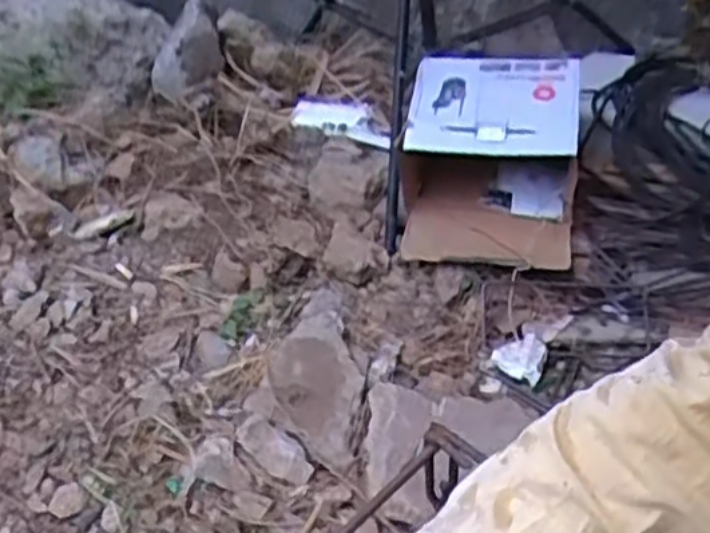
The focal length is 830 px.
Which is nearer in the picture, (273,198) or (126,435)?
(126,435)

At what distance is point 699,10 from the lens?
4.841ft

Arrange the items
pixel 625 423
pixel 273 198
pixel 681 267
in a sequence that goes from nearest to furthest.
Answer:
pixel 625 423, pixel 681 267, pixel 273 198

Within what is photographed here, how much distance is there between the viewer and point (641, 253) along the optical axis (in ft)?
3.553

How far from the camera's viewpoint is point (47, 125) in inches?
49.99

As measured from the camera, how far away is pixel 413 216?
1.093 meters

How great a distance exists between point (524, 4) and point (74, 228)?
0.826 m

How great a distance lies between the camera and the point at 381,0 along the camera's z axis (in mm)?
1373

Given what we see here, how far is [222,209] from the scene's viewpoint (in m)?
1.132

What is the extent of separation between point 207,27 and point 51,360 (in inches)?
25.52

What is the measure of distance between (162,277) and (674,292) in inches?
25.54

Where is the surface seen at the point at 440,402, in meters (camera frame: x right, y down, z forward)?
(0.091, 0.144, 0.879)

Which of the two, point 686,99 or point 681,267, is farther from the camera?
point 686,99

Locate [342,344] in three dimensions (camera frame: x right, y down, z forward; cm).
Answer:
(-1.4, 9.0, 95.8)

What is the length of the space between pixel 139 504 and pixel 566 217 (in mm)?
644

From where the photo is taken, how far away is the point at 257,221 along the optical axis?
1.135 m

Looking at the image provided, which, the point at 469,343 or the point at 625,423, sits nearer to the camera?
the point at 625,423

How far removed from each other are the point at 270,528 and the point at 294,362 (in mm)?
193

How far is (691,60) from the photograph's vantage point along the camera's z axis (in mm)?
1360

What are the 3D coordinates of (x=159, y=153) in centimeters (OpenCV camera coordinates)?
(-28.6, -16.6, 121.7)

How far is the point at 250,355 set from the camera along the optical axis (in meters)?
0.988

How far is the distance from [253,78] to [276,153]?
0.714ft

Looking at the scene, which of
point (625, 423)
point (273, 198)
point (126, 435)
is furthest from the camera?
point (273, 198)
